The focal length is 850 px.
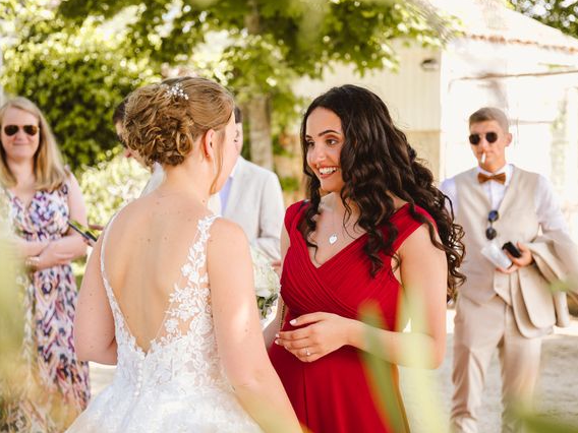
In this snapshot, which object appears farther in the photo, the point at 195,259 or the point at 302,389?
the point at 302,389

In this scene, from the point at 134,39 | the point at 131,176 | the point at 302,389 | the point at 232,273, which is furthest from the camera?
the point at 131,176

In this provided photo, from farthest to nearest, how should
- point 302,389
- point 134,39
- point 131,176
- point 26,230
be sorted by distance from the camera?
point 131,176, point 134,39, point 26,230, point 302,389

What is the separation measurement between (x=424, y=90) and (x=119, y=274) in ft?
40.9

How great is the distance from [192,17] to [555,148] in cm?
518

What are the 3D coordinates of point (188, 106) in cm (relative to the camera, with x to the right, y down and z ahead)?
(-23, -26, 196)

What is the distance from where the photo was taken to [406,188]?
2.41 meters

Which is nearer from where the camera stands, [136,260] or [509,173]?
[136,260]

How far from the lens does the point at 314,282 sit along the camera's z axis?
2342 mm

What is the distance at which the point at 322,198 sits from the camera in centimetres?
266

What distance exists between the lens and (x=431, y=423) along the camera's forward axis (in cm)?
38

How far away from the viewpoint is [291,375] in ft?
7.73

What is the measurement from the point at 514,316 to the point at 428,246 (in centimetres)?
211

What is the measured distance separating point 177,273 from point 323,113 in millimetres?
722

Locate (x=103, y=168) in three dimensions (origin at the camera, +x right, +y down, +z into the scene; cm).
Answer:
(-279, -73, 1276)

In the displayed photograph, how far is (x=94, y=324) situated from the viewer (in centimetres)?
209

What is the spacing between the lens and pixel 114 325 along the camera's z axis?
213cm

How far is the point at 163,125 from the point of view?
1.94 meters

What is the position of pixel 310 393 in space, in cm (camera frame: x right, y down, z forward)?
(6, 48, 232)

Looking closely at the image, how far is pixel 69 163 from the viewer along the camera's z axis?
13.1 m

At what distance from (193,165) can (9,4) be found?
4550 mm

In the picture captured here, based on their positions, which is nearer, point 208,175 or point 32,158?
point 208,175

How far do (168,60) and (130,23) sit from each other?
0.61m
